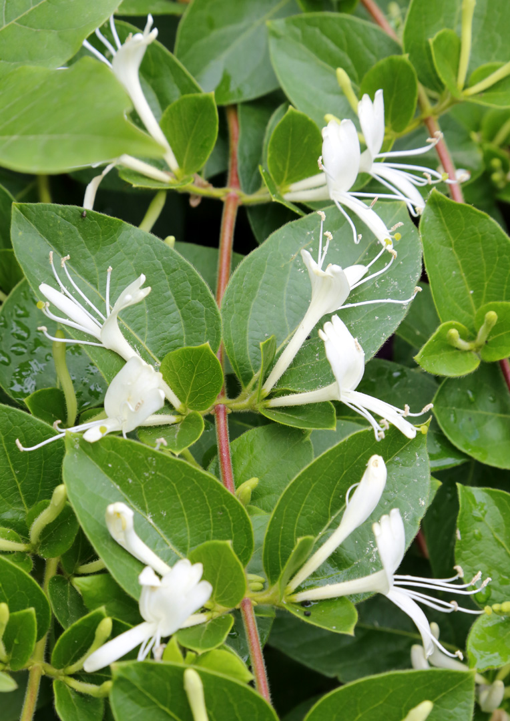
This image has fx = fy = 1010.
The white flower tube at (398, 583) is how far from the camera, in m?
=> Estimated at 0.218 m.
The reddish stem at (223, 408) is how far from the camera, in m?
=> Estimated at 0.234 m.
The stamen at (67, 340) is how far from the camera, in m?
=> Estimated at 0.221 m.
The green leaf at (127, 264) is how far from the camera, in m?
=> Estimated at 0.233 m.
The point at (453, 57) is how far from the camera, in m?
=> Estimated at 0.283 m.
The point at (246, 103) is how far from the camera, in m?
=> Estimated at 0.301 m.
